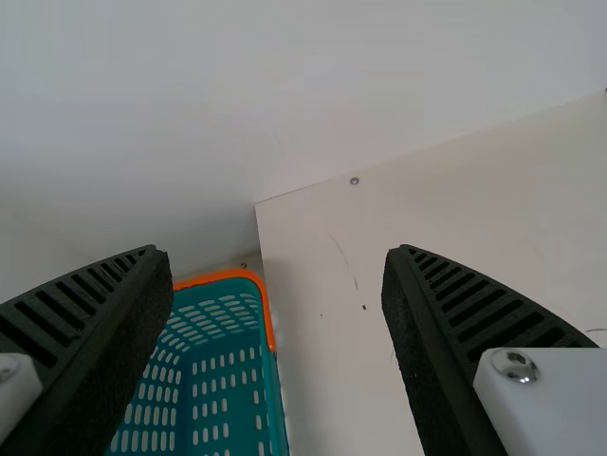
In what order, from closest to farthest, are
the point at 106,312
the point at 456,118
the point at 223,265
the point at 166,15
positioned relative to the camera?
the point at 106,312 → the point at 166,15 → the point at 456,118 → the point at 223,265

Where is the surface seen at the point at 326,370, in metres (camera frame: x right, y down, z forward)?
(0.029, 0.183, 0.455)

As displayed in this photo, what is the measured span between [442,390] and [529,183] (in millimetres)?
535

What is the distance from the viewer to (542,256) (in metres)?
0.456

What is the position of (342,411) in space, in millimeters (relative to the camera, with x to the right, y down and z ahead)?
(46, 220, 427)

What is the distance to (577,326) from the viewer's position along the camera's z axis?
1.344 ft

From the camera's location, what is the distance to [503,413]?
6.0 centimetres

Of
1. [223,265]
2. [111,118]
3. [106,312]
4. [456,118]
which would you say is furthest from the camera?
[223,265]

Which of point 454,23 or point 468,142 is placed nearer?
point 454,23

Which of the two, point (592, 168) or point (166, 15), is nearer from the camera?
point (166, 15)

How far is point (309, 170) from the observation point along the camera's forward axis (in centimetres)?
58.1

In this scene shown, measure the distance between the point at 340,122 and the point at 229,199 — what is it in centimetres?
21.7

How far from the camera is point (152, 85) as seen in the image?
1.389 feet

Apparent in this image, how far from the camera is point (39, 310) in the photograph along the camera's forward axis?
0.081m

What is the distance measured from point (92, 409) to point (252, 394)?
22.75 inches

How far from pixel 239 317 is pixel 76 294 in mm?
531

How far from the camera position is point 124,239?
0.639 meters

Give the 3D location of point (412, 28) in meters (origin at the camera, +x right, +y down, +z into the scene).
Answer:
(0.125, -0.223, 0.423)

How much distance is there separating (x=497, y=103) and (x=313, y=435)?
0.512m

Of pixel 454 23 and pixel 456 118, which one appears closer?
pixel 454 23

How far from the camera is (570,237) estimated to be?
0.459m

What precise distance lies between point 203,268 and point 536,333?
0.723 metres

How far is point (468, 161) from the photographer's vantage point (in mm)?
558
